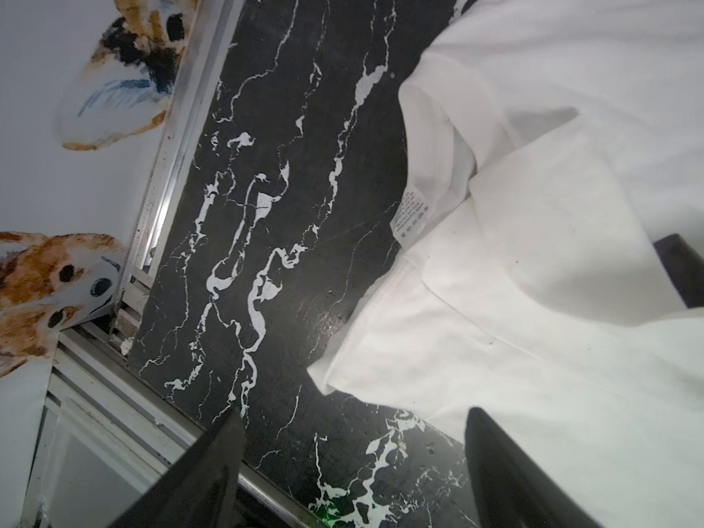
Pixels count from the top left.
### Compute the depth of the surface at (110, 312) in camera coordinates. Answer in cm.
31.2 cm

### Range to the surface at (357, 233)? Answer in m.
0.211 m

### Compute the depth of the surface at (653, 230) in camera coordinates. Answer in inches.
6.4 in

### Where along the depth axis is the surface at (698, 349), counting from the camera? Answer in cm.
16.2 cm

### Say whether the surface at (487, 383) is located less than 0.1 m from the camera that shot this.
No

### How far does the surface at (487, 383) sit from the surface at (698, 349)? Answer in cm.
11.2 cm

